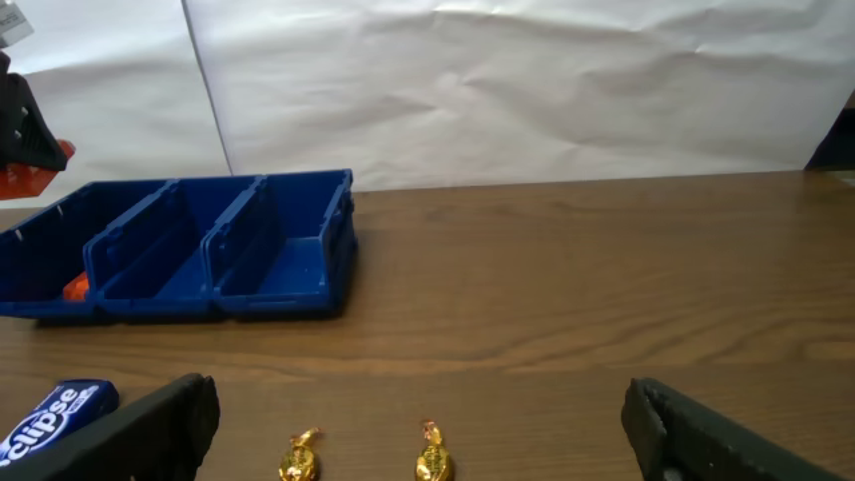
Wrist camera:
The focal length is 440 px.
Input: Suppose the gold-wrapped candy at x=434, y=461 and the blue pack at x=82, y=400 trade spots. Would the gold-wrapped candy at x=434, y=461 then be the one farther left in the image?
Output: Yes.
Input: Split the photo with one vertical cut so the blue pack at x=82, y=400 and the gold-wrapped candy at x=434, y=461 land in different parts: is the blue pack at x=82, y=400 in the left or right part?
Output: Left.
